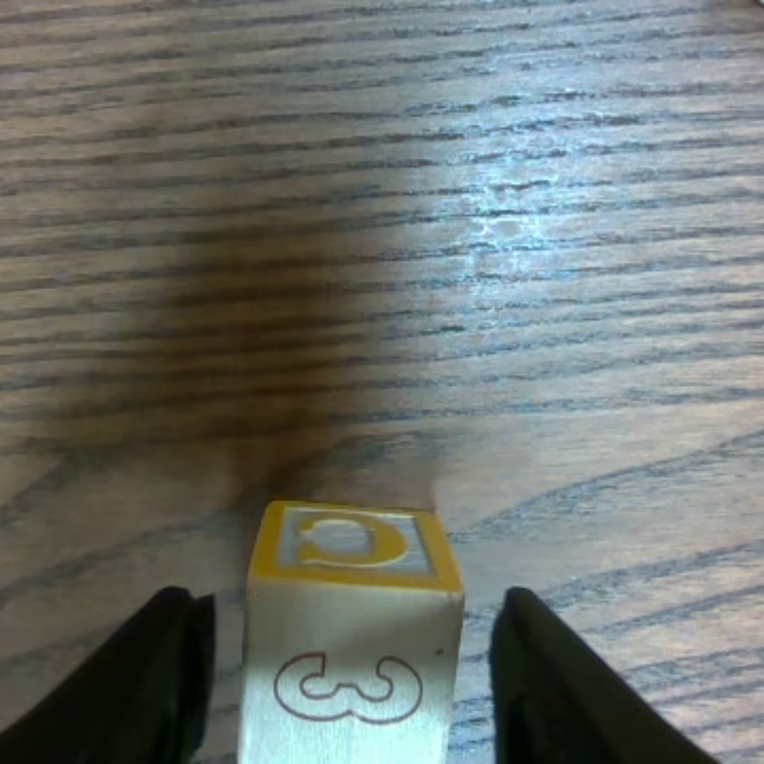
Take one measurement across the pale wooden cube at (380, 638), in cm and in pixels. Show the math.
True size ≈ 2.7 cm
Edges: (247, 631), (457, 642)
Size in pixels = √((457 − 247)² + (642 − 631)²) = 210 px
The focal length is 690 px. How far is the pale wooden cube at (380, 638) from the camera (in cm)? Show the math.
Depth = focal length × true size / size in pixels = 690 × 2.7 / 210 = 8.9 cm
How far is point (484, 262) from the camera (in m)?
0.112
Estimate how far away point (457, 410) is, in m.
0.116
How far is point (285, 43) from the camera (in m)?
0.108
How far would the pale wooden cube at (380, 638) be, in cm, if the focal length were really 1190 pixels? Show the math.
Depth = focal length × true size / size in pixels = 1190 × 2.7 / 210 = 15.3 cm
